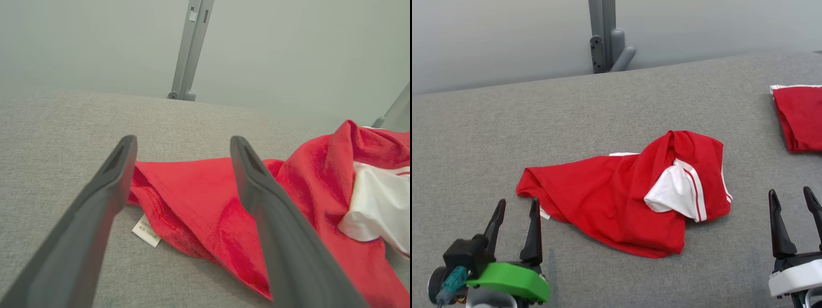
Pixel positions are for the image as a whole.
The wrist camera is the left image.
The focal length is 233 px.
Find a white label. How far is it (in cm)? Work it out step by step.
Location: (146, 230)
Edge pixels: (137, 222), (160, 239)
Span in the image = √((160 − 137)² + (239 − 222)²) = 29 px
Physical span ≈ 2.5 cm
Depth = focal length × physical span / span in the image = 233 × 2.5 / 29 = 20.1 cm
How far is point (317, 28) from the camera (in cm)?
71.6
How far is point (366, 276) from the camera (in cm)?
18.0
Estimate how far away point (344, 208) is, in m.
0.197
